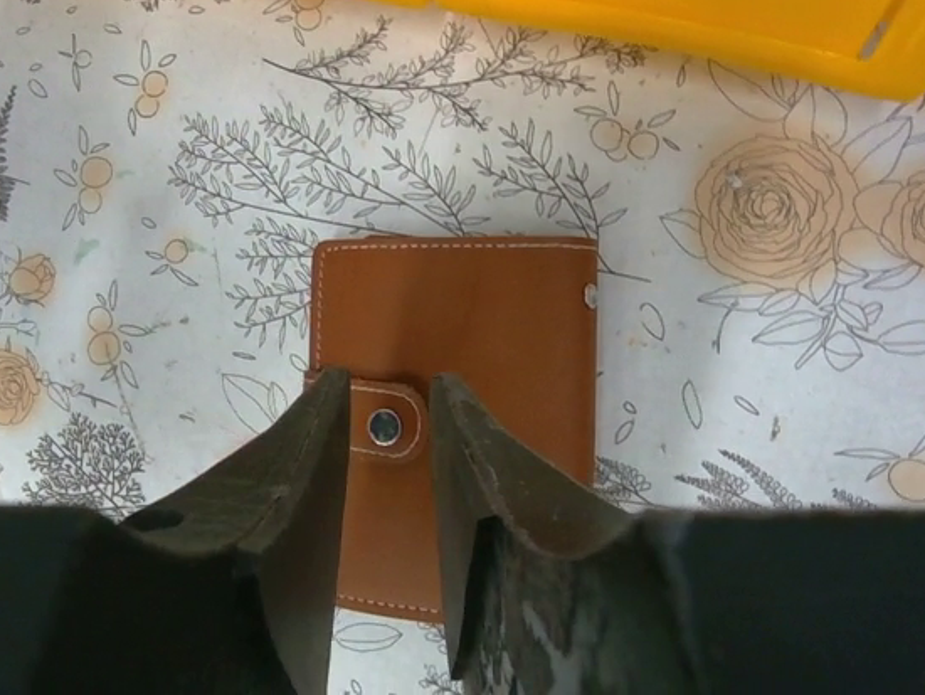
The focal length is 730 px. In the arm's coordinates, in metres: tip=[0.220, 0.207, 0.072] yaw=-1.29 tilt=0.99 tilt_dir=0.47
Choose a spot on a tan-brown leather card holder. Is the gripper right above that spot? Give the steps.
Tan-brown leather card holder: pixel (471, 307)
Spot straight below the gripper: (453, 380)
Error right in the picture ≈ 0.009 m
Error up in the picture ≈ 0.019 m
Picture right, in the arm's axes = (cos(yaw), sin(yaw)) = (cos(-1.29), sin(-1.29)) = (0.277, -0.961)
Picture up, in the arm's axes = (-sin(yaw), cos(yaw)) = (0.961, 0.277)
Move = error right × picture right + error up × picture up = 0.009 × (0.277, -0.961) + 0.019 × (0.961, 0.277) = (0.021, -0.003) m
New position = tip + move = (0.220, 0.207) + (0.021, -0.003) = (0.241, 0.204) m
Length of the move = √(0.021² + (-0.003)²) = 0.021 m
Lined up (within 0.02 m)? 0.021 ≥ 0.02, so no
